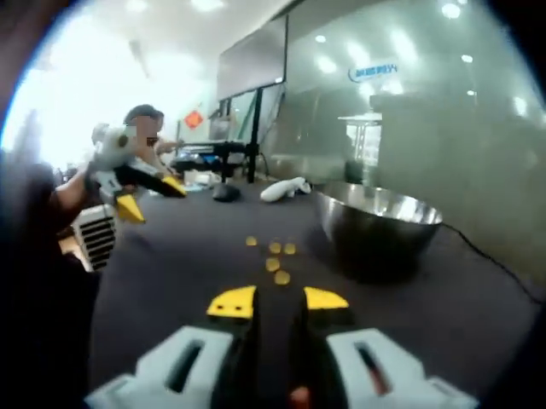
closest between the spot at pixel 310,83 and the spot at pixel 310,218: the spot at pixel 310,218
closest between the spot at pixel 301,152 and the spot at pixel 184,66: the spot at pixel 301,152
closest between the spot at pixel 171,319 and the spot at pixel 244,228: the spot at pixel 171,319
